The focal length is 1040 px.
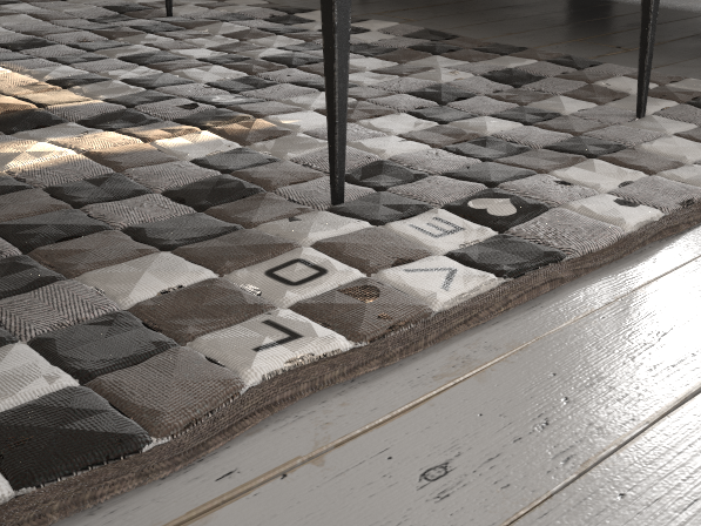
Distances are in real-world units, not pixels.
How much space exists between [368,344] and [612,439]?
0.23 metres

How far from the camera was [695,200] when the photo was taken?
132cm

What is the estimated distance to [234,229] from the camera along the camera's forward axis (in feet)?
3.94

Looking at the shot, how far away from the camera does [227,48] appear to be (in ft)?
7.51

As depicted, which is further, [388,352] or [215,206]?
[215,206]

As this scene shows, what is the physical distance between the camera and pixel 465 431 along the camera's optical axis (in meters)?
0.84

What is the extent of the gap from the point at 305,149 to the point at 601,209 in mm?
470

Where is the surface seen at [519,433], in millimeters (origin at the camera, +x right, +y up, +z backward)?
(136, -136, -834)

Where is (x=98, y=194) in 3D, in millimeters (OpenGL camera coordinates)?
(-314, 87, -1325)

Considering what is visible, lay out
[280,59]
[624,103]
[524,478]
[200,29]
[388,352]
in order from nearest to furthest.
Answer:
1. [524,478]
2. [388,352]
3. [624,103]
4. [280,59]
5. [200,29]

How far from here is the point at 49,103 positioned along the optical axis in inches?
69.7

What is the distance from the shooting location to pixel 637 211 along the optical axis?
1.25 metres

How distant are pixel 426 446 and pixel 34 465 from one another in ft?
0.94

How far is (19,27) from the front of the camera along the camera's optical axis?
2.50m

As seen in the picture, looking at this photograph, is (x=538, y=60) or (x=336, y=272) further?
(x=538, y=60)

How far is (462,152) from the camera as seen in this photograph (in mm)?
1525

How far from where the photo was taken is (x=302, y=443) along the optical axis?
0.83 metres

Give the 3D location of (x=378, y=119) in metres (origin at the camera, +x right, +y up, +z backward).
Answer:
(0.05, 0.24, -1.71)

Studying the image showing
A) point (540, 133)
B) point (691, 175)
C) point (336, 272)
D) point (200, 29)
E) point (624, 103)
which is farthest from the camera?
point (200, 29)

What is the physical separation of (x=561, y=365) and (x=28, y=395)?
45cm

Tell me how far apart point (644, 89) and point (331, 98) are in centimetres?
70

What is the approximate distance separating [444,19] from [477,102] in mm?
1028

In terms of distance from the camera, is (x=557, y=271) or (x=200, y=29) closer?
(x=557, y=271)
